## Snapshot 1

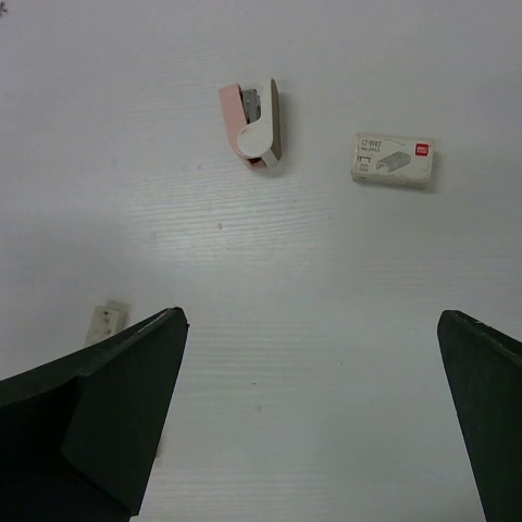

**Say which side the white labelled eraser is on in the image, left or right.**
right

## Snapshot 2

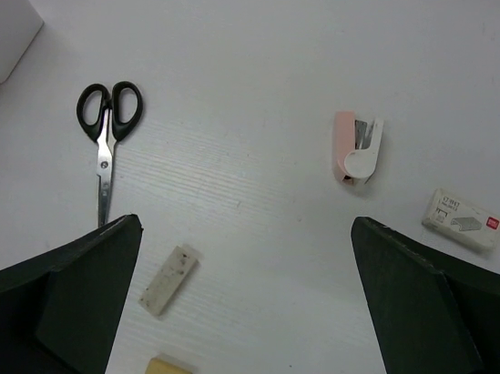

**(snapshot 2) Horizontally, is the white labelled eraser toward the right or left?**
right

